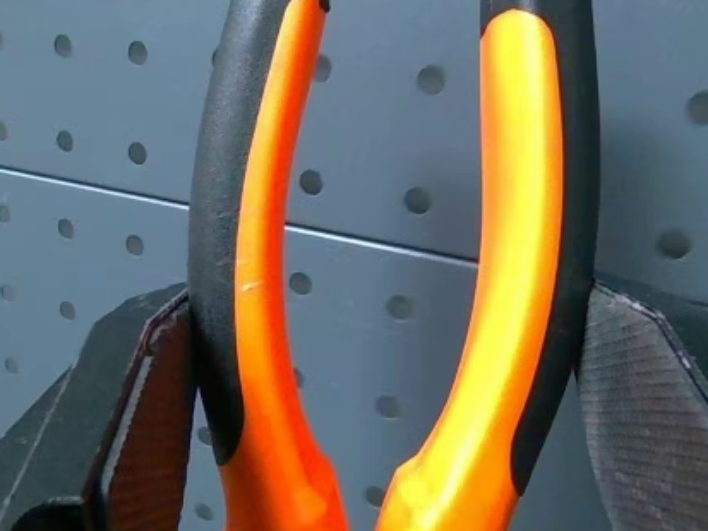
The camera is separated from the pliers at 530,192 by 8.3 centimetres.
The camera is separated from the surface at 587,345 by 8.8 centimetres.
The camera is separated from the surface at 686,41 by 13.5 centimetres.
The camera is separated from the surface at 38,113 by 19.4 centimetres.
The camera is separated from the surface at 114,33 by 17.8 centimetres.
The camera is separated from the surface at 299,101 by 8.6 centimetres.
